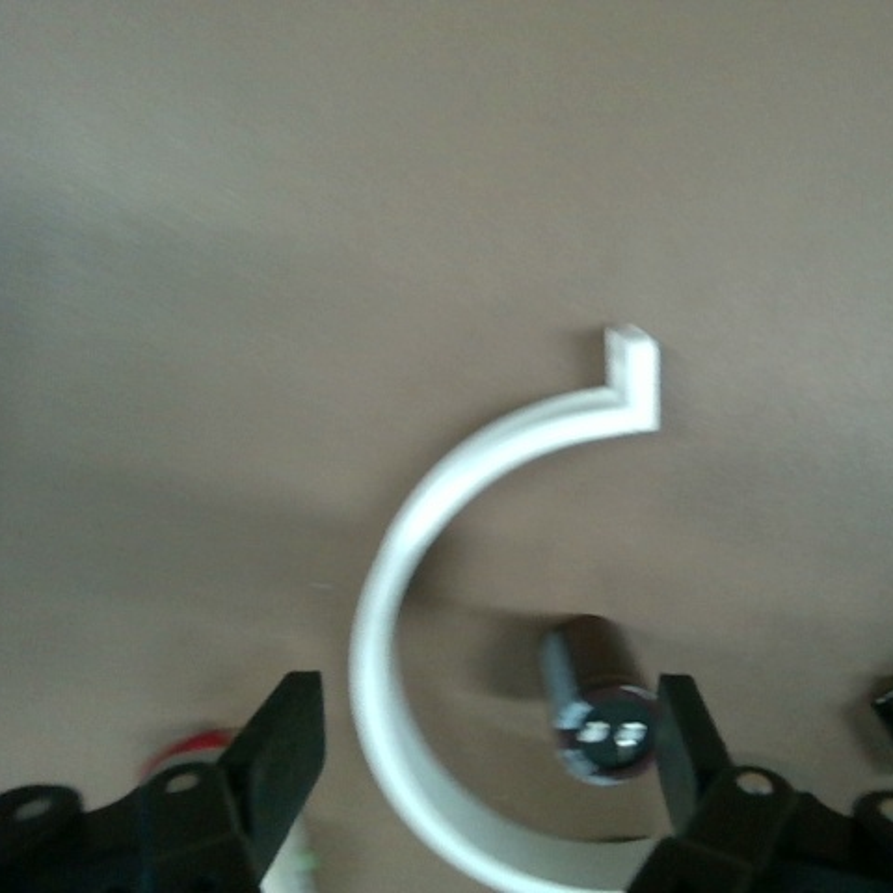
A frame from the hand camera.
1. Is the fingertip distance to the capacitor @ 598,702 shorter than 0.8 in?
(a) Yes (b) No
(b)
2. Along the gripper's pointing direction, would the white curved clamp @ 376,629 lie beyond a 2 in advance?
(a) No (b) Yes
(a)
3. Is the white curved clamp @ 376,629 to the gripper's left or to its right?
(a) left (b) right
(a)
